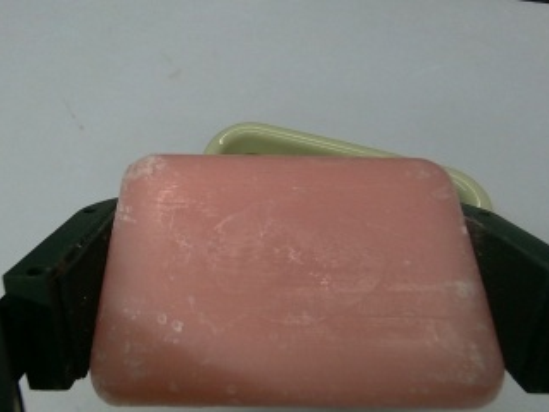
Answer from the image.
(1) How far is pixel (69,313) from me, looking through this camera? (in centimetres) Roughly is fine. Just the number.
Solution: 6
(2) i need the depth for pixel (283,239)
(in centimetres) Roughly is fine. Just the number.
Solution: 7
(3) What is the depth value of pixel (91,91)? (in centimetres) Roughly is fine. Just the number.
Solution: 25
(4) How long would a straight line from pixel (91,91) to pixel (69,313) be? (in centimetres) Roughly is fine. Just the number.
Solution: 23
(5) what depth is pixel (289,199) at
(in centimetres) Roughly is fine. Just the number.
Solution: 8
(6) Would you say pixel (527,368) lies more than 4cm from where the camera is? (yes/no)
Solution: yes
